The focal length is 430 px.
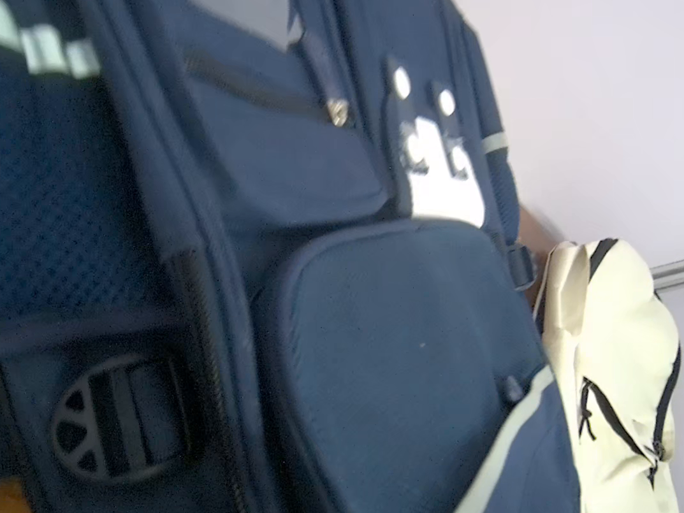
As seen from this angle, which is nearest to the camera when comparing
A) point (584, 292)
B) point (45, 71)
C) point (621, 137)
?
point (45, 71)

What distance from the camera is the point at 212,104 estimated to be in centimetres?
12.4

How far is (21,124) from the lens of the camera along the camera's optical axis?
90mm

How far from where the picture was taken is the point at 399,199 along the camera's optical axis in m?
0.21

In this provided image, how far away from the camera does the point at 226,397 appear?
0.330 feet

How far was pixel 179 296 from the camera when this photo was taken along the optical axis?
0.10 m

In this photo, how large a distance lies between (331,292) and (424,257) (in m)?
0.07

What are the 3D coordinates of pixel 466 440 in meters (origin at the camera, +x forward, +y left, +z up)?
(0.178, -0.046, -0.068)

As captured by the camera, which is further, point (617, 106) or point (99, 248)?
point (617, 106)

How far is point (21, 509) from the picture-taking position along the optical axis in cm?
13.3

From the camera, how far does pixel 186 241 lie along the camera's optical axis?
0.10 m

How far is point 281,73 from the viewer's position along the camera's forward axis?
0.17 meters

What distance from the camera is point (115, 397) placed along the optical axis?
0.09 m

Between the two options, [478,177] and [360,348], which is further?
[478,177]

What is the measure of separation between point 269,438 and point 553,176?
0.64m

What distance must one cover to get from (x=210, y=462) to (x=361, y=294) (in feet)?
0.24

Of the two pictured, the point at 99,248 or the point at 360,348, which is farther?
the point at 360,348

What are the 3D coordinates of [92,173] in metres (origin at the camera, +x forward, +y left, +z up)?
(0.099, 0.064, 0.020)

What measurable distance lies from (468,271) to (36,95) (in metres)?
0.20

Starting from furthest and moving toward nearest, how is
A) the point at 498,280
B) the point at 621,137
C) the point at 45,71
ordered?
the point at 621,137, the point at 498,280, the point at 45,71

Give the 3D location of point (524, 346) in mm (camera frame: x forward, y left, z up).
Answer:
(259, -95, -47)

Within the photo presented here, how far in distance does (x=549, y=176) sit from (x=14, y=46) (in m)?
0.66
